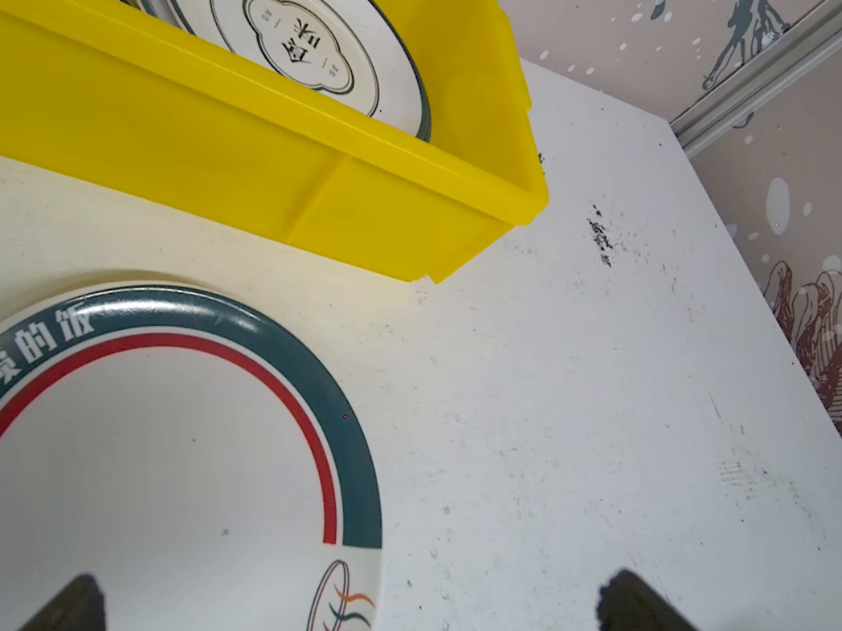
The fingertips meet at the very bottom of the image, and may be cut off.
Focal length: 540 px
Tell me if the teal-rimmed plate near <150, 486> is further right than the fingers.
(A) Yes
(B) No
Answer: B
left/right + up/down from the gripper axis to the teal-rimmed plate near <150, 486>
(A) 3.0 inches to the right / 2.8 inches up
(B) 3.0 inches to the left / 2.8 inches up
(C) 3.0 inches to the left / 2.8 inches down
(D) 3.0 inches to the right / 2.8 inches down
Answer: C
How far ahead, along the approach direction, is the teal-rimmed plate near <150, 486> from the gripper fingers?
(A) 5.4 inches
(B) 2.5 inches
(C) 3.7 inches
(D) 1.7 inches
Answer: C
